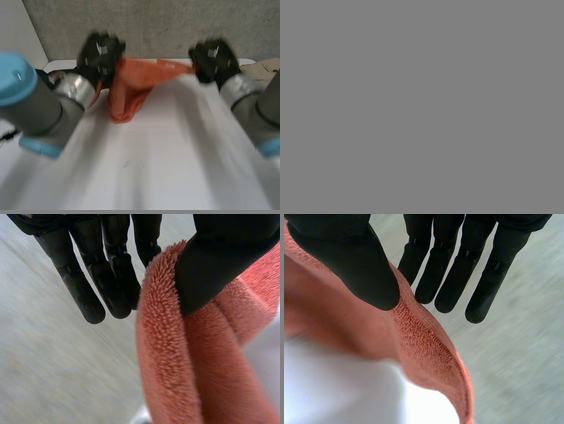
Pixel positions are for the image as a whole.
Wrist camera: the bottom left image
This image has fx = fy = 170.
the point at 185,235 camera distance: 89cm
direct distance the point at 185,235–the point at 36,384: 92cm
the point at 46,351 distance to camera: 56cm
